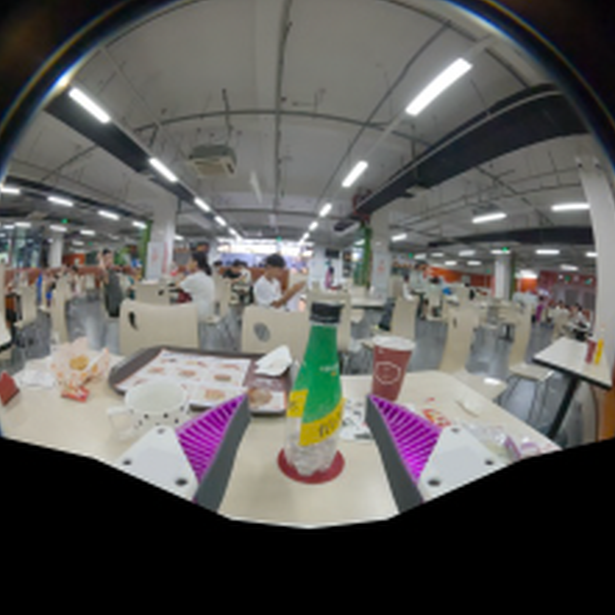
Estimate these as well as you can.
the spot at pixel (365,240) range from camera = 7.08 m
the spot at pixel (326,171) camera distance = 4.95 m
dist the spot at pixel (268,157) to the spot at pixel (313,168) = 1.05 m
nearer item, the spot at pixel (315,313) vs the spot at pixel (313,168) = The spot at pixel (315,313)
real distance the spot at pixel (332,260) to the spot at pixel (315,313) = 8.01 m
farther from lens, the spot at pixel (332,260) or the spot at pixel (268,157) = The spot at pixel (332,260)
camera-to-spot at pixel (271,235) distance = 7.96 m
